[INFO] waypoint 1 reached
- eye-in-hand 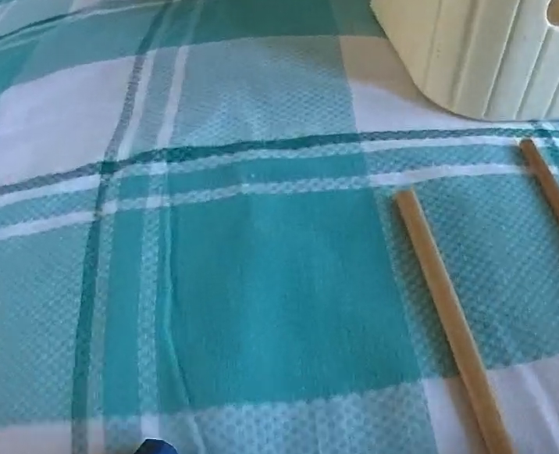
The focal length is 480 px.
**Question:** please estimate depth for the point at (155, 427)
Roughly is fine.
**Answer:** The distance between the lens and the point at (155, 427) is 0.12 m.

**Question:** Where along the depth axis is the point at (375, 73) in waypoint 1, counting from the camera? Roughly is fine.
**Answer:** The point at (375, 73) in waypoint 1 appears at a camera distance of 0.20 m.

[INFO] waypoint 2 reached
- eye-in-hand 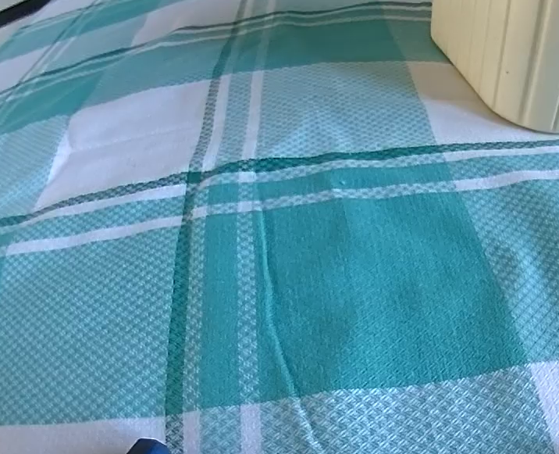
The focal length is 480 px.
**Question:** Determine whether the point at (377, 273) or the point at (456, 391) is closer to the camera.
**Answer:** Looking at the point at (377, 273) and the point at (456, 391), what sits nearer the lens is the point at (456, 391).

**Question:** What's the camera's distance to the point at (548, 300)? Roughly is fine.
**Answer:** The image puts the point at (548, 300) at a depth of 0.12 m.

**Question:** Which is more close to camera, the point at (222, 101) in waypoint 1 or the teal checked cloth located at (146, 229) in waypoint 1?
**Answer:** Looking at the point at (222, 101) in waypoint 1 and the teal checked cloth located at (146, 229) in waypoint 1, what sits nearer the lens is the teal checked cloth located at (146, 229) in waypoint 1.

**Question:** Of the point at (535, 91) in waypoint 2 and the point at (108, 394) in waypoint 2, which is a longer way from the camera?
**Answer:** Of the point at (535, 91) in waypoint 2 and the point at (108, 394) in waypoint 2, the one sitting further away is the point at (535, 91) in waypoint 2.

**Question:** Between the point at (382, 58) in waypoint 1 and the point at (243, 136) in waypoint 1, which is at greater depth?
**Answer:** Comparing the point at (243, 136) in waypoint 1 and the point at (382, 58) in waypoint 1, the more distant object is the point at (382, 58) in waypoint 1.

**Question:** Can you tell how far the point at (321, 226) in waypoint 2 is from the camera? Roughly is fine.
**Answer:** Looking through the camera, the point at (321, 226) in waypoint 2 is about 0.16 m away.

